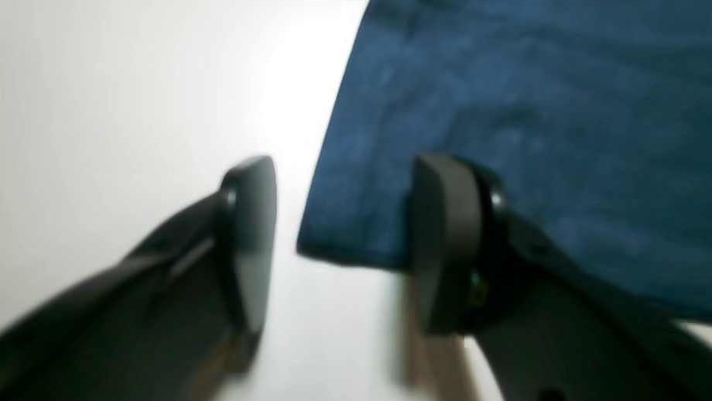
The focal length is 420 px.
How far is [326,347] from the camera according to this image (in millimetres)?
117

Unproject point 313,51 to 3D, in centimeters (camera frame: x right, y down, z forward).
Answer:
(-1.4, -4.9, 13.9)

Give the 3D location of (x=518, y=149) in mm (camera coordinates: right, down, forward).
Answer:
(55, -17, 145)

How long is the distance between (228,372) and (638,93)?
170 mm

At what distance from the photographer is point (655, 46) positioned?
16.4 centimetres

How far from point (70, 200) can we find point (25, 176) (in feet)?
0.049

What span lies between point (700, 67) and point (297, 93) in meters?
0.154

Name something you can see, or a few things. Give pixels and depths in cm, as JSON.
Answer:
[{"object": "blue cloth", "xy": [604, 97], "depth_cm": 15.6}]

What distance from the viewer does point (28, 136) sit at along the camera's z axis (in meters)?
0.117

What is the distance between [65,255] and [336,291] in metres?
0.073

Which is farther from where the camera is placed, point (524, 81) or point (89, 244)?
point (524, 81)

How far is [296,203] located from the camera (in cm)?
12.7

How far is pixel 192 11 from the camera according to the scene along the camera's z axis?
135mm

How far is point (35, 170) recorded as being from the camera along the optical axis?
114mm

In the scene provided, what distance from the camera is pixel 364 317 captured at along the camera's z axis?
0.395 ft

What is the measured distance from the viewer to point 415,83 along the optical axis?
0.144 m
